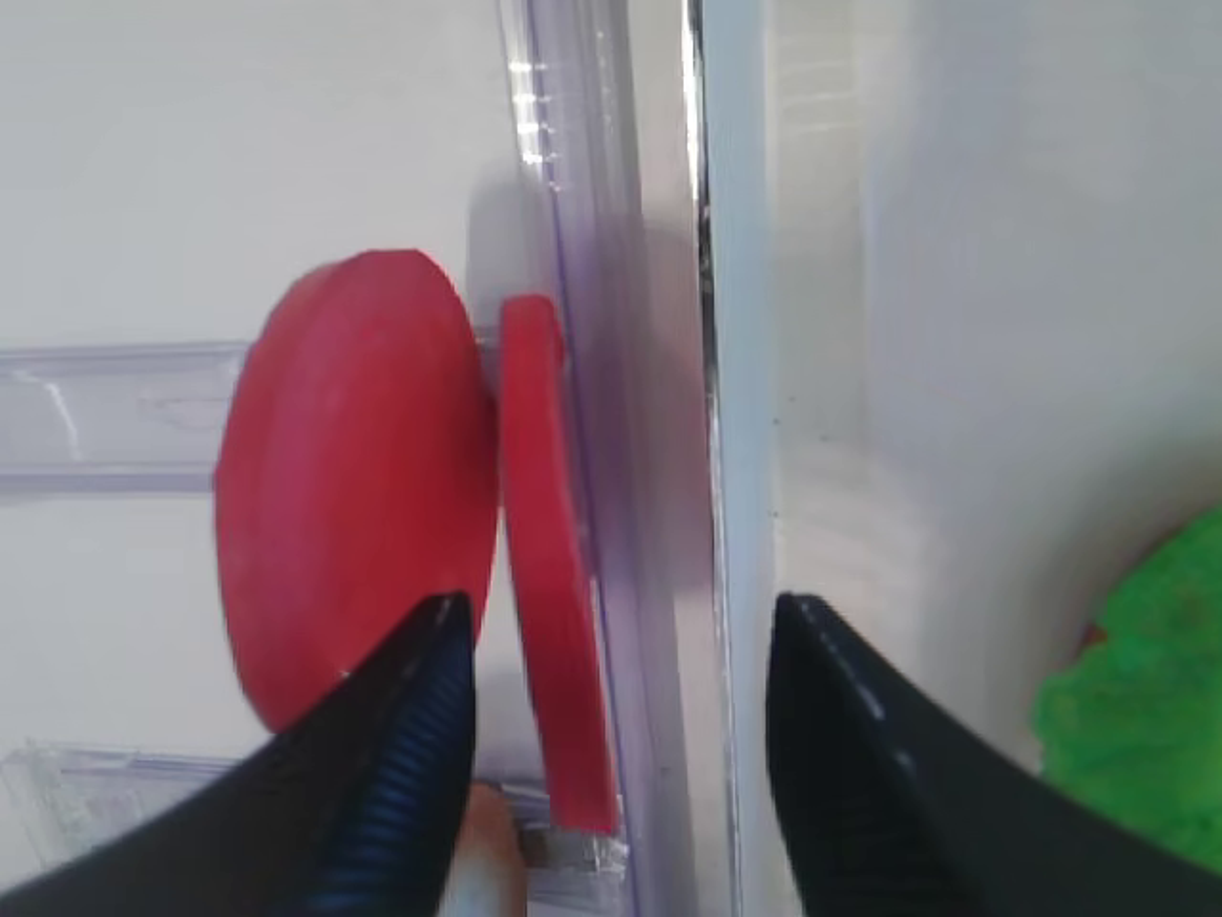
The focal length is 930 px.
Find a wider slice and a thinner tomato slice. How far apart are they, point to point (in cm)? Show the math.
Wider slice: pixel (356, 516), depth: about 12.8 cm
Thinner tomato slice: pixel (554, 629), depth: about 11.7 cm
Difference across the image: about 3.1 cm
Depth difference = 12.8 - 11.7 = 1.1 cm
Straight-line distance = sqrt(difference across the image^2 + depth difference^2) = sqrt(3.1^2 + 1.1^2) = 3.3 cm
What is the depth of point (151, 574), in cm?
22.9
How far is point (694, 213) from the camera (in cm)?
16.9
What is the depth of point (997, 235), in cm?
16.2
